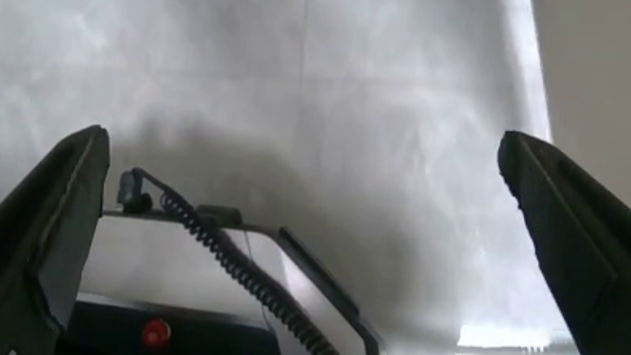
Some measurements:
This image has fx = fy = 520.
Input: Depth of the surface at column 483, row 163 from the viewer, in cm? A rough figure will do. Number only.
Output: 75
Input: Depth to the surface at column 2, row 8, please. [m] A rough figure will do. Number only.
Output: 0.86
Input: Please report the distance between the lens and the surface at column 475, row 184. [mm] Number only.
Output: 752
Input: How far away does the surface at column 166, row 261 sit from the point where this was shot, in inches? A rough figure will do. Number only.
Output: 21
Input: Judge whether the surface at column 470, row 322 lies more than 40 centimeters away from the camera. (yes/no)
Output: yes
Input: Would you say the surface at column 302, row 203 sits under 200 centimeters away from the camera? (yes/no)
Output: yes
